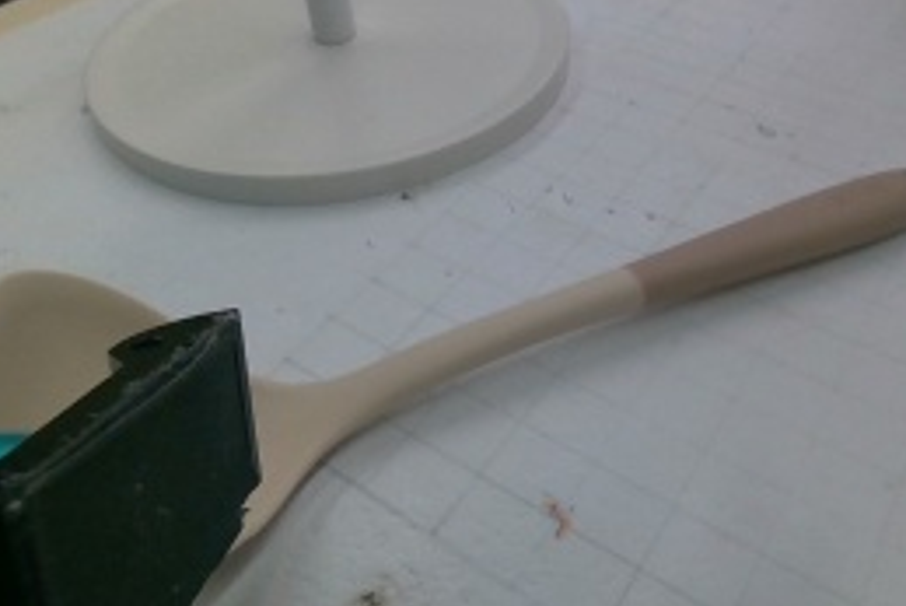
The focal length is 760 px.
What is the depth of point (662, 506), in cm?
19.6
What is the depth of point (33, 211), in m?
0.27
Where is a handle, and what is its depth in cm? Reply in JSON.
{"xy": [862, 211], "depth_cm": 25.4}
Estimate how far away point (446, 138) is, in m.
0.29
